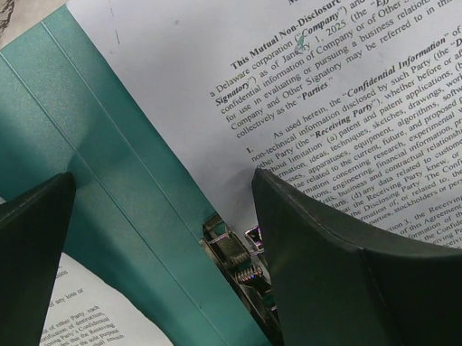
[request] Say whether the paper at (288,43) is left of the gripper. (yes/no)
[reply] No.
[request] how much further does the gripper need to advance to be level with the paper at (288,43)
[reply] 0.030 m.
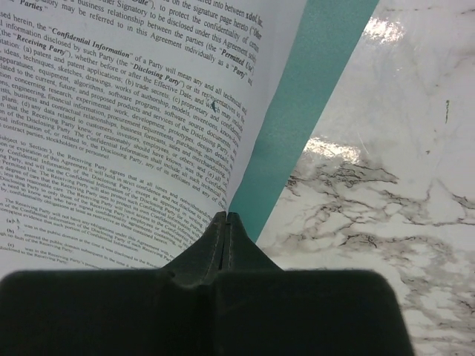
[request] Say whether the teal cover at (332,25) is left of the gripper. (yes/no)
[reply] No.
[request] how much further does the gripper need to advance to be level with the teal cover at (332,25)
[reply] 0.071 m.
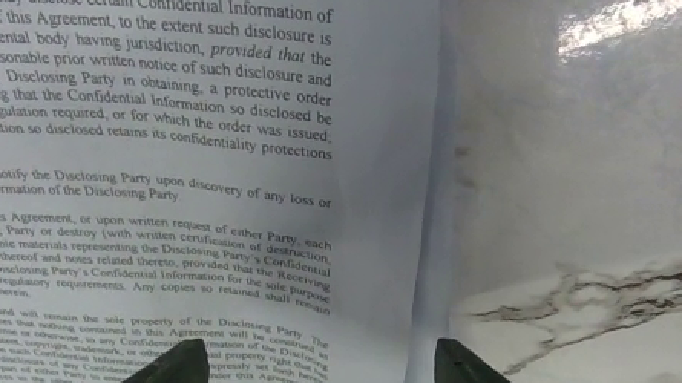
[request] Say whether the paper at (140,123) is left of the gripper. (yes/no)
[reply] Yes.
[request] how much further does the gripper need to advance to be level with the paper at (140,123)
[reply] 0.038 m.
